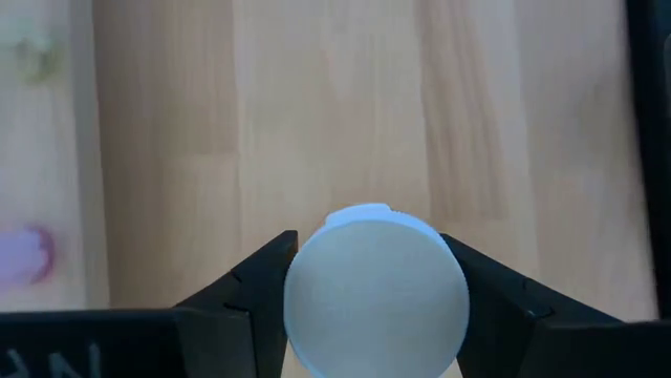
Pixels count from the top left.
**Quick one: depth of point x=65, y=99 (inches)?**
5.4

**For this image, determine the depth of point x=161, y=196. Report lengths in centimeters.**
17.8

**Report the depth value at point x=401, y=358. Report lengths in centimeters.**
8.1

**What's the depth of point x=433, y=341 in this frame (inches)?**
3.2

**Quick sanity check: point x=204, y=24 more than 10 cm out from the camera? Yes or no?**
Yes.

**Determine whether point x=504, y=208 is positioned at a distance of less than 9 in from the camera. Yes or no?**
Yes.

